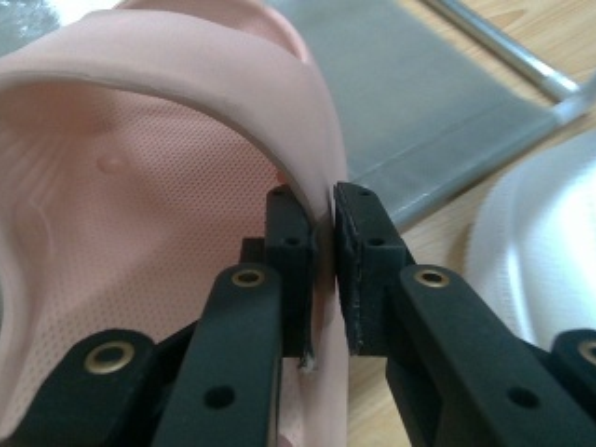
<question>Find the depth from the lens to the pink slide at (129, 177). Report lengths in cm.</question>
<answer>15.8 centimetres</answer>
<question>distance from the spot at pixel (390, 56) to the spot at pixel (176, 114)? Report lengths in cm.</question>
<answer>13.1 centimetres</answer>
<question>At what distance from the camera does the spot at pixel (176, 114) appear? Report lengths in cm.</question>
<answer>16.5 centimetres</answer>
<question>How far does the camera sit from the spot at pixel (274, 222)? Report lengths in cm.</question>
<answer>8.9 centimetres</answer>
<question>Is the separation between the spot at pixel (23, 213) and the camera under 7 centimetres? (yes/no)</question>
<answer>No</answer>
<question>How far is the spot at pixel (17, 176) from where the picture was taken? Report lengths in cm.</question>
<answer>11.3 centimetres</answer>
